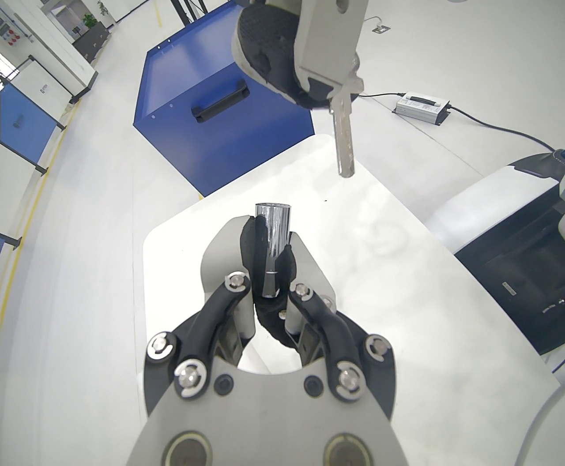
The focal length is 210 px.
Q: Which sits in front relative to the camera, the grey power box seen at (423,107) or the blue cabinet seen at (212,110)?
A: the blue cabinet
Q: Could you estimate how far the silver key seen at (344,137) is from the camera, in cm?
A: 9.1 cm
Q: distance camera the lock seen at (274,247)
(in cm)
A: 10.9 cm
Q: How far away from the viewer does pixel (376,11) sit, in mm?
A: 1951 mm
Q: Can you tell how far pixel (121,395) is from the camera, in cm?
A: 103.8 cm
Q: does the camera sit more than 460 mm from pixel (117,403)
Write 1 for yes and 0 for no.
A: 1
